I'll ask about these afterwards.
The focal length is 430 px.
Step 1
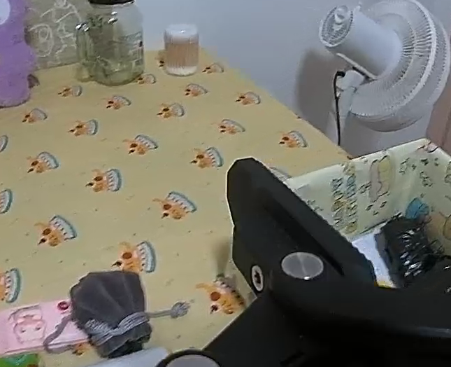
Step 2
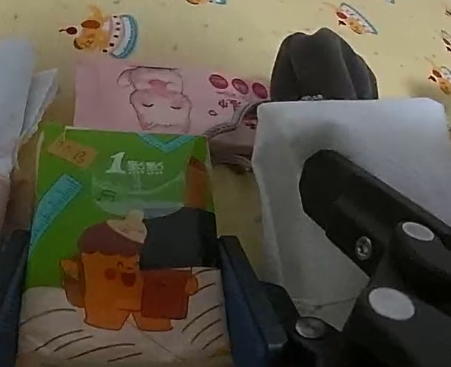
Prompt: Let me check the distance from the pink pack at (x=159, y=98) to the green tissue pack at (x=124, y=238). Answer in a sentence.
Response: It's about 2.9 inches.

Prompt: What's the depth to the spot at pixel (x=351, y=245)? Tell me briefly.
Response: 3.6 inches.

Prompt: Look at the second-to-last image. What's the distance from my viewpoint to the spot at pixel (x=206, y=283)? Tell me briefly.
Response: 13.7 inches, roughly.

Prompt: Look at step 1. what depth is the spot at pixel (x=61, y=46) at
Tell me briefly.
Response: 25.5 inches or so.

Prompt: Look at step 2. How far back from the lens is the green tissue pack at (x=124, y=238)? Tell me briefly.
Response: About 4.1 inches.

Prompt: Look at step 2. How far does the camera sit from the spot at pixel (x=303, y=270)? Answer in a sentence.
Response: It's roughly 4.8 inches from the lens.

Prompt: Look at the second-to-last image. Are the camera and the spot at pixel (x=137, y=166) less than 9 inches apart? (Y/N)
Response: N

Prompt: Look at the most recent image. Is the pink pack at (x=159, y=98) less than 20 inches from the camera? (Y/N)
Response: Y

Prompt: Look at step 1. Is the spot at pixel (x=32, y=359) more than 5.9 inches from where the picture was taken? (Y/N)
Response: Y

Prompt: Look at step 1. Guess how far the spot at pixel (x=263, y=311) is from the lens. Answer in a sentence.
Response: I'd say 2.7 inches.

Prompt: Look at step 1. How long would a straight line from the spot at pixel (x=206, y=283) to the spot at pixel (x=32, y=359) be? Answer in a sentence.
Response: They're about 6.0 inches apart.

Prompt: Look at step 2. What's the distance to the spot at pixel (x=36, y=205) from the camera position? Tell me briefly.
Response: Looks like 4.1 inches.

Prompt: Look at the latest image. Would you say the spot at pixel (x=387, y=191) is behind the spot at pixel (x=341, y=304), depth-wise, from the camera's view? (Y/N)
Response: N

